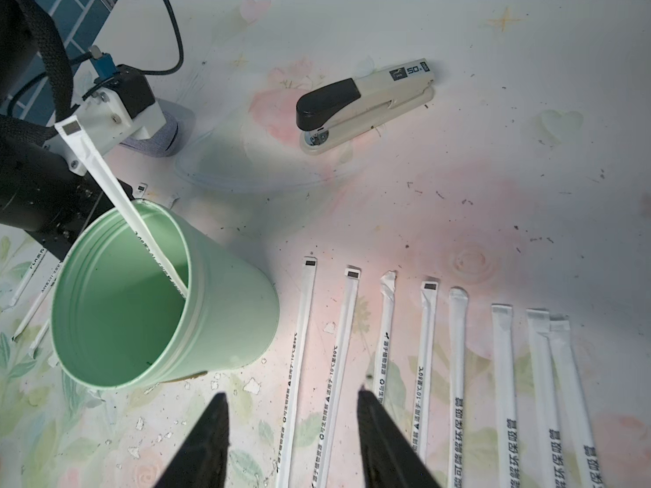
> Where do I need to move, side to side and up and down, to be pointing at the stapler @ (352, 105)? Tell me briefly.
6.8 centimetres to the right and 6.3 centimetres up to line up with the stapler @ (352, 105).
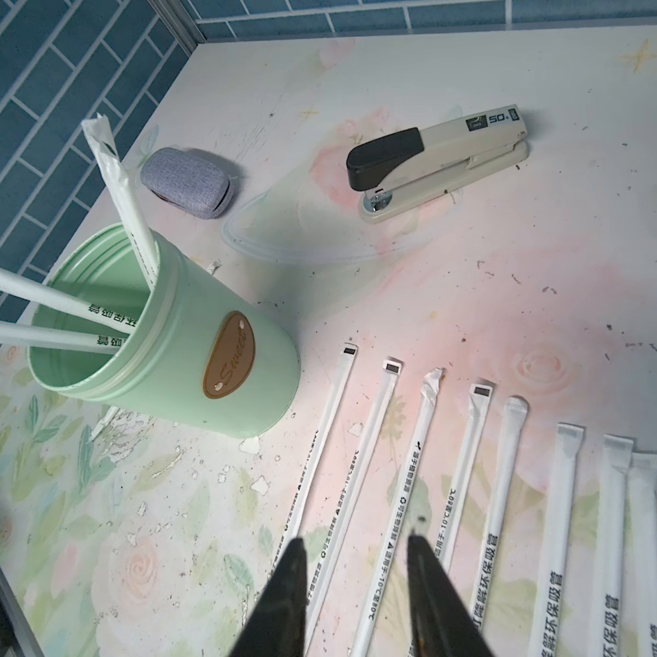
> Where do I need to move, side to side and up and down, to be pointing at the stapler @ (413, 165)? Tell me briefly.
5.4 centimetres to the right and 7.2 centimetres up to line up with the stapler @ (413, 165).
